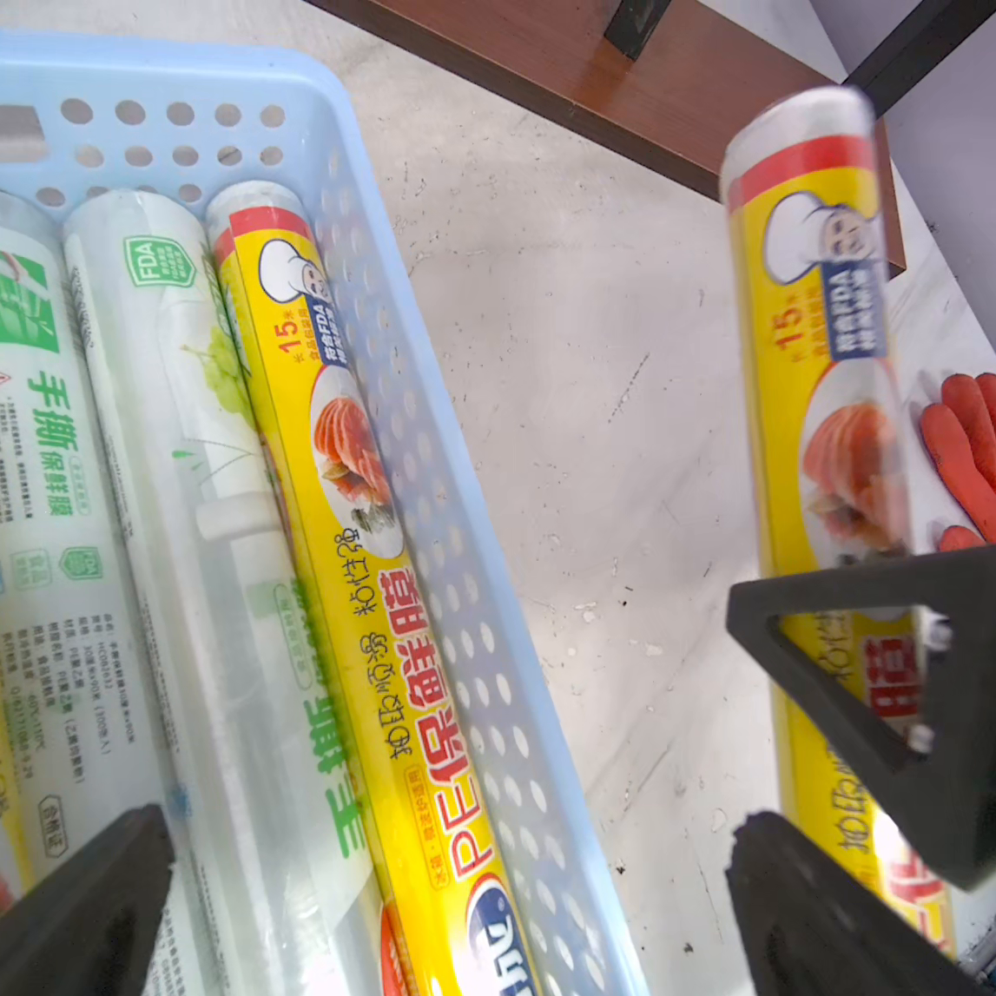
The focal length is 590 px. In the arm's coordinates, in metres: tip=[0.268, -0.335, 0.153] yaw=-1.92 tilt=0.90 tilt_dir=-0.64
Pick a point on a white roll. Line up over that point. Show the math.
White roll: pixel (295, 895)
Going straight down, the gripper lands at: (356, 805)
Error right in the picture ≈ -0.017 m
Error up in the picture ≈ -0.021 m
Picture right, in the arm's axes = (cos(yaw), sin(yaw)) = (cos(-1.92), sin(-1.92)) = (-0.342, -0.940)
Picture up, in the arm's axes = (-sin(yaw), cos(yaw)) = (0.940, -0.342)
Move = error right × picture right + error up × picture up = -0.017 × (-0.342, -0.940) + (-0.021) × (0.940, -0.342) = (-0.014, 0.023) m
Target = tip + move = (0.268, -0.335) + (-0.014, 0.023) = (0.254, -0.312) m
Length of the move = √((-0.014)² + 0.023²) = 0.027 m
Lined up before the move (within 0.02 m)? 0.027 ≥ 0.02, so no
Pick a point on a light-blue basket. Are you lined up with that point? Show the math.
Light-blue basket: pixel (180, 121)
Going straight down, the gripper lands at: (356, 805)
Error right in the picture ≈ -0.077 m
Error up in the picture ≈ 0.197 m
Picture right, in the arm's axes = (cos(yaw), sin(yaw)) = (cos(-1.92), sin(-1.92)) = (-0.342, -0.940)
Picture up, in the arm's axes = (-sin(yaw), cos(yaw)) = (0.940, -0.342)
Move = error right × picture right + error up × picture up = -0.077 × (-0.342, -0.940) + 0.197 × (0.940, -0.342) = (0.212, 0.005) m
Target = tip + move = (0.268, -0.335) + (0.212, 0.005) = (0.480, -0.330) m
Length of the move = √(0.212² + 0.005²) = 0.212 m
Lined up (within 0.02 m)? 0.212 ≥ 0.02, so no
